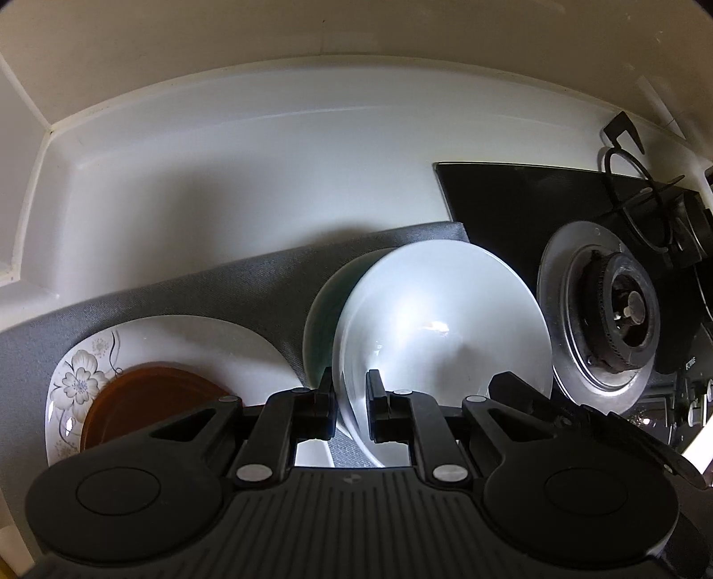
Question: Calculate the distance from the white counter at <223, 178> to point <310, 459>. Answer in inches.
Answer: ~8.6 in

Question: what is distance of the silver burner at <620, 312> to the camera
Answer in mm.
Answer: ~234 mm

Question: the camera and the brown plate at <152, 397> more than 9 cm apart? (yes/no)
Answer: yes

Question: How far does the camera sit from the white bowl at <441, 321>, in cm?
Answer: ~17.3 cm

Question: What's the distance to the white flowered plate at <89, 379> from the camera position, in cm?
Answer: ~17.0 cm

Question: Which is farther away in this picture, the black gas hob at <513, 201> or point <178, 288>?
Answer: the black gas hob at <513, 201>

